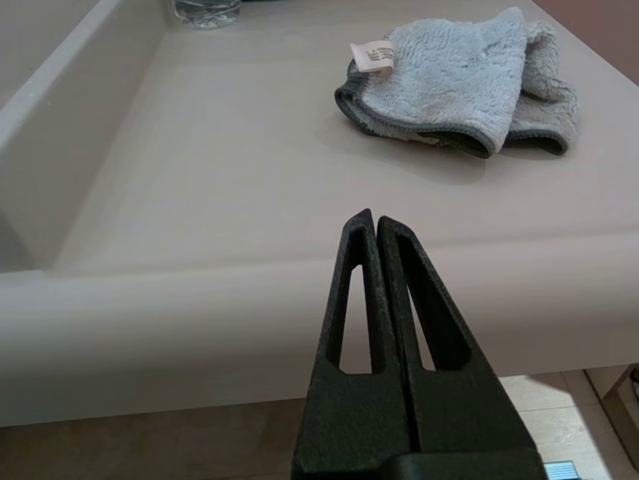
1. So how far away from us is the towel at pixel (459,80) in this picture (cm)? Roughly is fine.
26 centimetres
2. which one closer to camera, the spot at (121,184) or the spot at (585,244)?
The spot at (585,244)
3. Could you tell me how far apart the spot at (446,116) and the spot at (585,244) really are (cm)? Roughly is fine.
10 centimetres
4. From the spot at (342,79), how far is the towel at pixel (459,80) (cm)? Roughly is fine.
12 centimetres
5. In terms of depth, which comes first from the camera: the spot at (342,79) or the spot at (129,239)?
The spot at (129,239)
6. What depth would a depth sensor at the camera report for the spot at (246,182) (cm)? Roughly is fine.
27 centimetres
